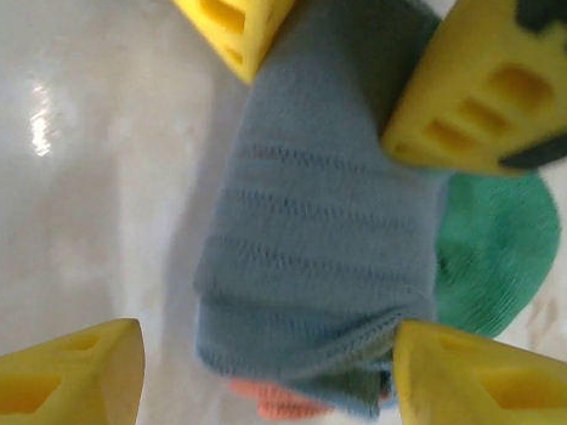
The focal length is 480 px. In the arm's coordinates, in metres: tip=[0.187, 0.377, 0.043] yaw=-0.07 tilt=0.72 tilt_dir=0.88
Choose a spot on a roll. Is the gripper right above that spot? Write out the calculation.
Roll: at (316, 231)
Spot straight below the gripper: (267, 342)
Gap right in the picture ~ 0.010 m
Gap up in the picture ~ 0.022 m
Picture right, in the arm's axes = (cos(yaw), sin(yaw)) = (cos(-0.07), sin(-0.07)) = (0.998, -0.070)
Picture up, in the arm's axes = (-sin(yaw), cos(yaw)) = (0.070, 0.998)
Move = gap right * picture right + gap up * picture up = 0.010 * (0.998, -0.070) + 0.022 * (0.070, 0.998) = (0.012, 0.021) m
Target = tip + move = (0.187, 0.377) + (0.012, 0.021) = (0.199, 0.398) m
Length of the move = sqrt(0.012**2 + 0.021**2) = 0.024 m
Lined up (within 0.02 m)? 0.024 >= 0.02, so no
